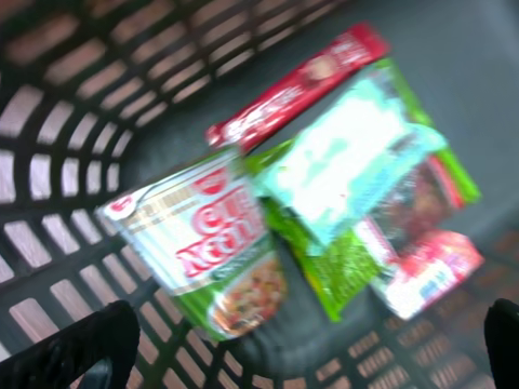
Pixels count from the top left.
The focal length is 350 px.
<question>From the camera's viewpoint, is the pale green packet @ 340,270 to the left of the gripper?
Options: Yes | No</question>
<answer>No</answer>
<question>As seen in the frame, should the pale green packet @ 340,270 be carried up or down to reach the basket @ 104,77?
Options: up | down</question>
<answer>up</answer>
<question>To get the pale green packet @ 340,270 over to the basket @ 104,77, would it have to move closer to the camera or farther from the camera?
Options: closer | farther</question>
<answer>closer</answer>
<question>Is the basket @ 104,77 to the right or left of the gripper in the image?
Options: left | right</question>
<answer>left</answer>
